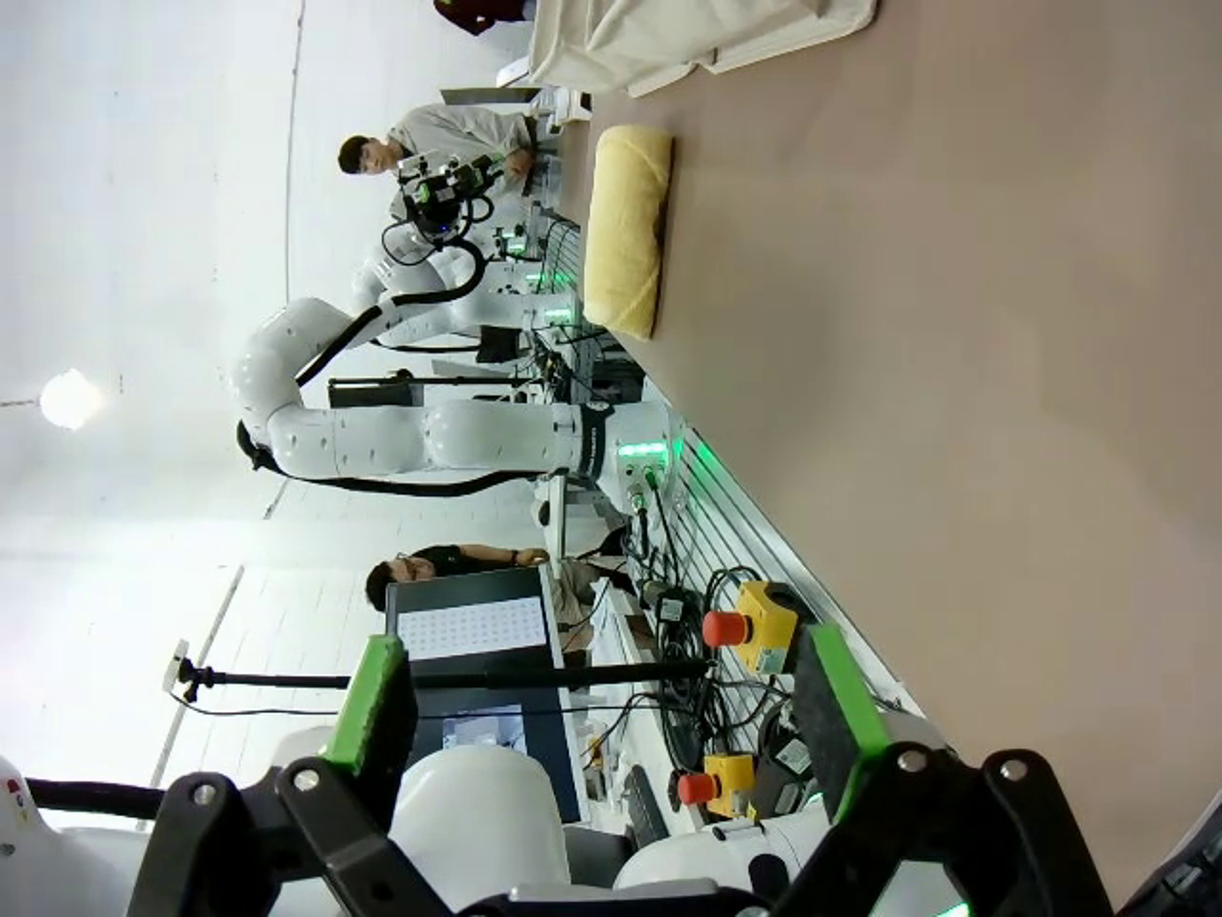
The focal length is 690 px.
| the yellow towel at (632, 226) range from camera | 674 mm |
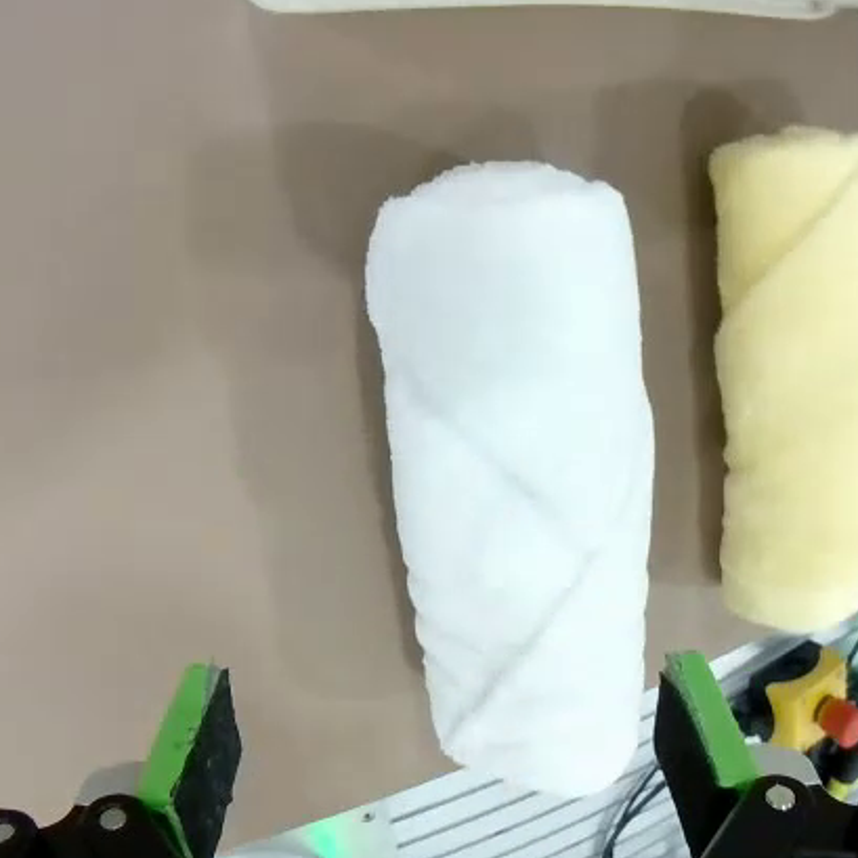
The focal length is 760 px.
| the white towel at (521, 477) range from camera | 216 mm |
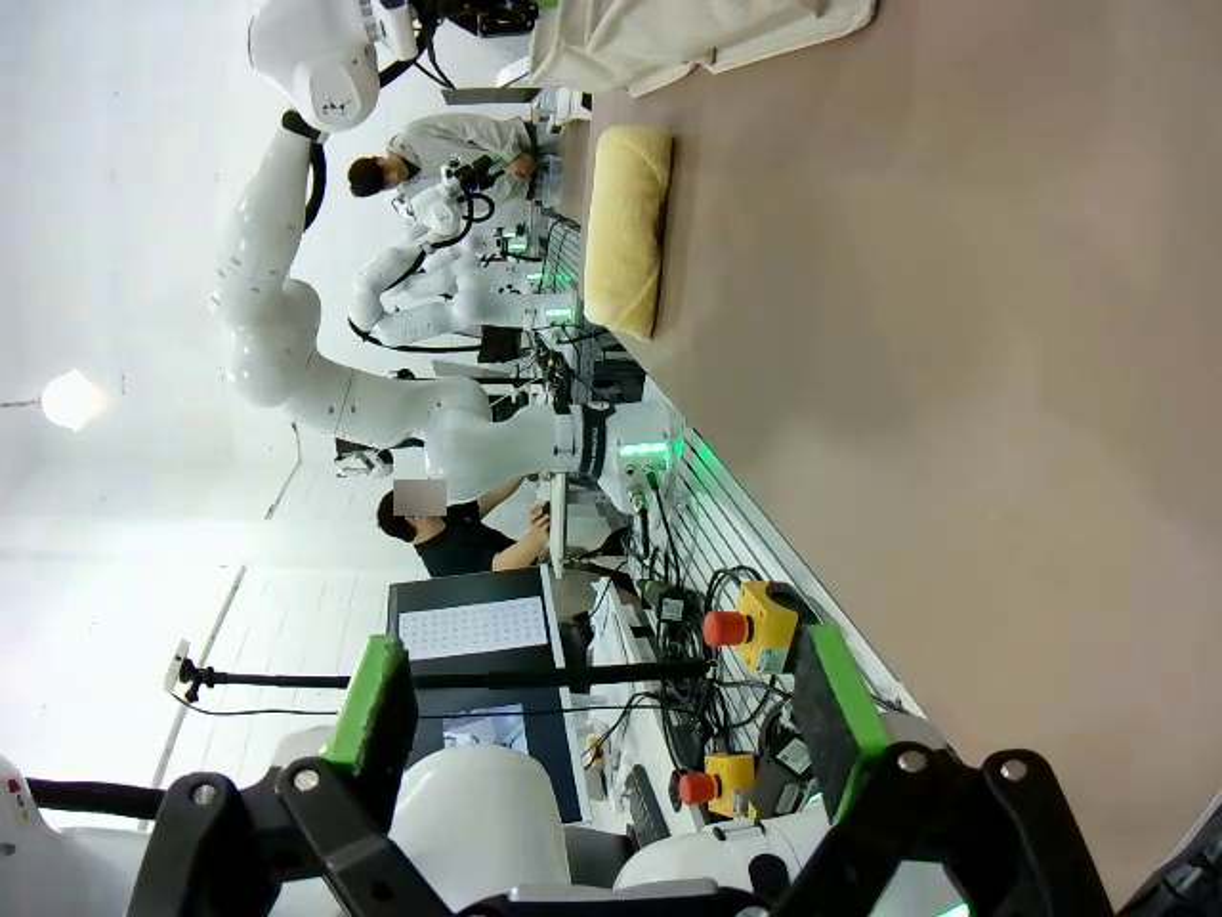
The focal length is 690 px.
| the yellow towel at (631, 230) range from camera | 675 mm |
